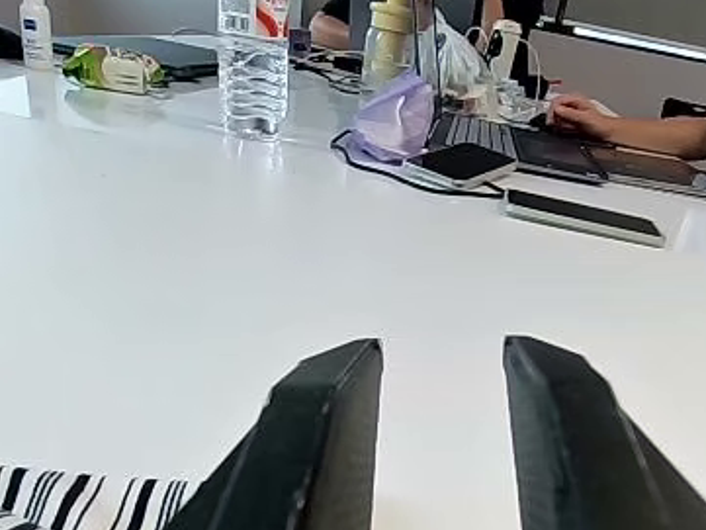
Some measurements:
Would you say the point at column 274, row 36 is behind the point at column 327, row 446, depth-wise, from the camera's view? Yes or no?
yes
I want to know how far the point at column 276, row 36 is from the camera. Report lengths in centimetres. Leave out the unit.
68.3
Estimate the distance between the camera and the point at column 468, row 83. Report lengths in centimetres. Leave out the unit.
115.7
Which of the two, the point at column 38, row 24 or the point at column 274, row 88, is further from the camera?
point at column 38, row 24
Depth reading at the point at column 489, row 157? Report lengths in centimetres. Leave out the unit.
75.5
